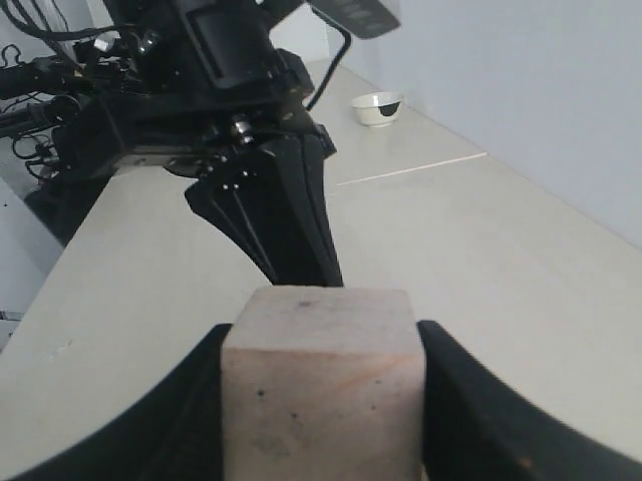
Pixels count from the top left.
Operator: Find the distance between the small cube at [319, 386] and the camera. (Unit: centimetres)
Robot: That's 8.9 cm.
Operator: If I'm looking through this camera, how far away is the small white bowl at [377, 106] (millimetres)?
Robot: Looks like 1078 mm.
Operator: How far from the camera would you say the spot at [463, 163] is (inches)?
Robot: Maybe 32.7 in.
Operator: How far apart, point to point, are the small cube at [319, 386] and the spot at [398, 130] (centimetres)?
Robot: Roughly 99.4 cm.
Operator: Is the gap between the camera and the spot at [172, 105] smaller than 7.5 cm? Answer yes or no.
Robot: no
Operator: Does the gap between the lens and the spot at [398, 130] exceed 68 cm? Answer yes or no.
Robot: yes
